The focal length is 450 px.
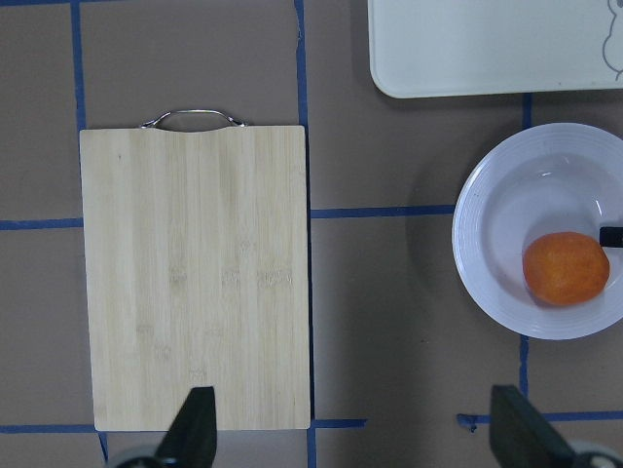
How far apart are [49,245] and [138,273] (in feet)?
0.352

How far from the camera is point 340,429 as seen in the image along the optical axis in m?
0.514

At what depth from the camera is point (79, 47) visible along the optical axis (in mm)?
486

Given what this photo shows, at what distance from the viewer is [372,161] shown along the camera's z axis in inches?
19.35

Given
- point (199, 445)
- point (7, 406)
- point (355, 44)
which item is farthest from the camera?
point (7, 406)

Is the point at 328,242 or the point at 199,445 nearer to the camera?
the point at 199,445

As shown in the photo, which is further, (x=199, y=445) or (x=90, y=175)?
(x=90, y=175)

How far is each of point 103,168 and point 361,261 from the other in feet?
0.982

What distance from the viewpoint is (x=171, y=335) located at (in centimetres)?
50.0

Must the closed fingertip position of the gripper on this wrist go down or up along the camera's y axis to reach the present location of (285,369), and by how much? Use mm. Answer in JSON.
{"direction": "down", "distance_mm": 93}

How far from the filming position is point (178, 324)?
0.499 m

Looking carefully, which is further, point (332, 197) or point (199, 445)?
point (332, 197)

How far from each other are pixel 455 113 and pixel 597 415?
1.238 ft

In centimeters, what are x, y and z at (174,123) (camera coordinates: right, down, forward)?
(-15.3, -11.9, 48.9)

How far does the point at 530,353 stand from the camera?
506 millimetres

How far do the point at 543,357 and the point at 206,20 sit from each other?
0.524m

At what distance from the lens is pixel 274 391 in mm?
504

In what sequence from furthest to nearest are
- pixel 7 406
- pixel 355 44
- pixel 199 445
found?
pixel 7 406 → pixel 355 44 → pixel 199 445

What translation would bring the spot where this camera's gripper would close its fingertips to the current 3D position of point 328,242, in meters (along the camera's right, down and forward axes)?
(0.002, -0.048, 0.338)

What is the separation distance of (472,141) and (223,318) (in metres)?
0.334

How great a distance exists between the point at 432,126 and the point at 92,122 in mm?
370

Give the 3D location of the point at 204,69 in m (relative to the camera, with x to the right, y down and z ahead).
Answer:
(-0.120, -0.176, 0.486)

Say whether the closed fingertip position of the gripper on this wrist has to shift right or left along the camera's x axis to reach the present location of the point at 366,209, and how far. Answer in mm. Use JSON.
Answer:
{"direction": "right", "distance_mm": 44}

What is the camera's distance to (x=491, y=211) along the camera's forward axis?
1.552ft

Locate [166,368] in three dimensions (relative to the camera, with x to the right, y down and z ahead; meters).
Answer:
(-0.166, 0.150, 0.503)

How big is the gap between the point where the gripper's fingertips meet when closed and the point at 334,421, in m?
0.386

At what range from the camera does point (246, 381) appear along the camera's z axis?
0.503m
